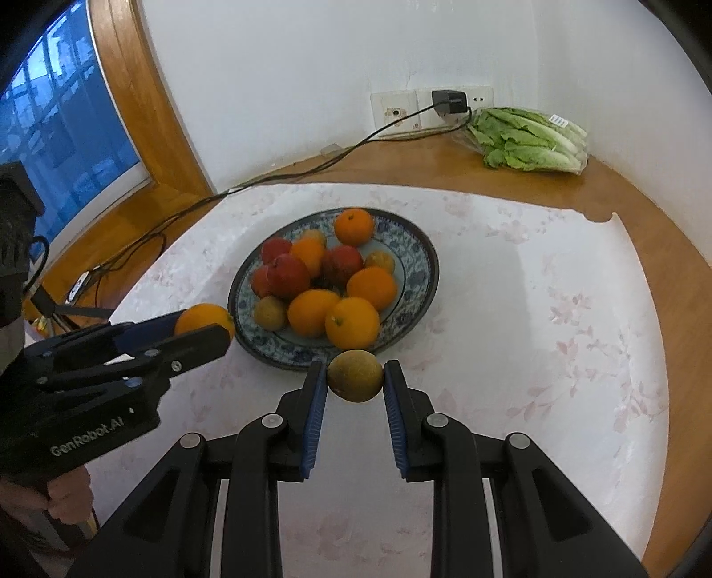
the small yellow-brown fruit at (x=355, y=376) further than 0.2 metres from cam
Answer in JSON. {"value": false}
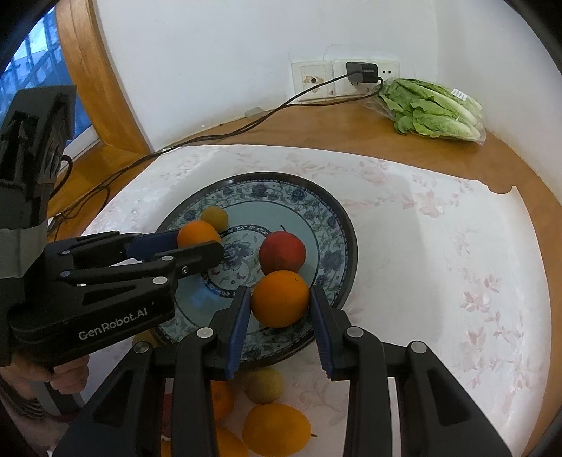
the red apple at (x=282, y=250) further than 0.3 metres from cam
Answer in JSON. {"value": false}
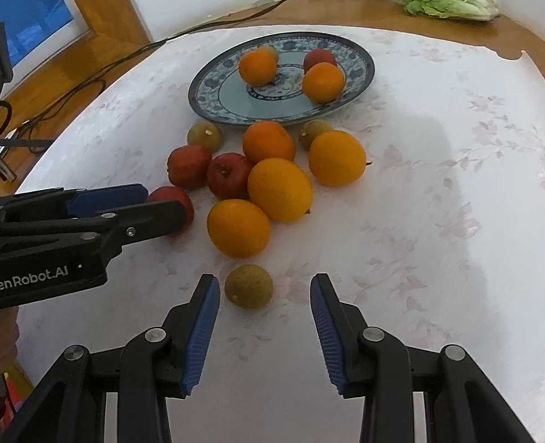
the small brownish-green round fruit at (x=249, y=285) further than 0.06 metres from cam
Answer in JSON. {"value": true}
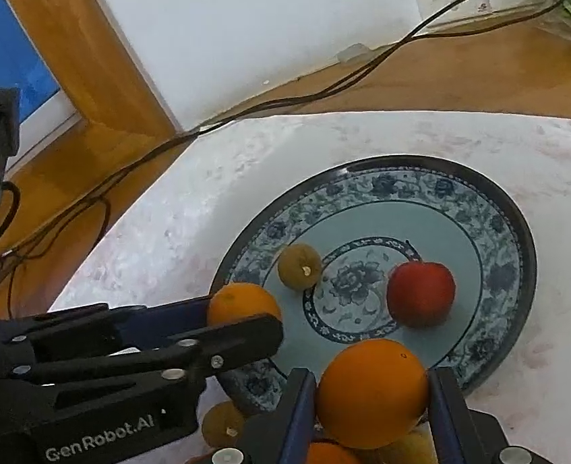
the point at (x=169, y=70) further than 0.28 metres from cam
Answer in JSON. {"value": true}
